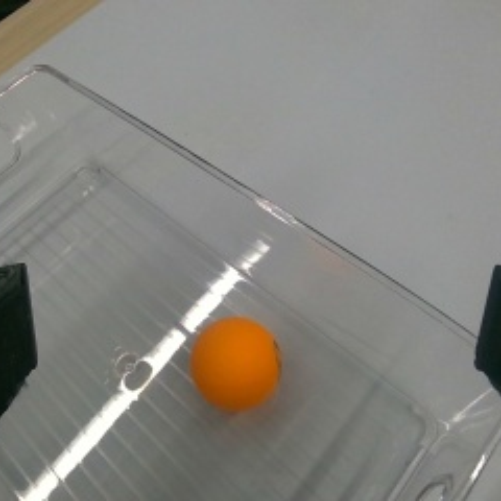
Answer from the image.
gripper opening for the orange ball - 1.5 in.
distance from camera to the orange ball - 7.4 in.
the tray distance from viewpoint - 11.8 in.
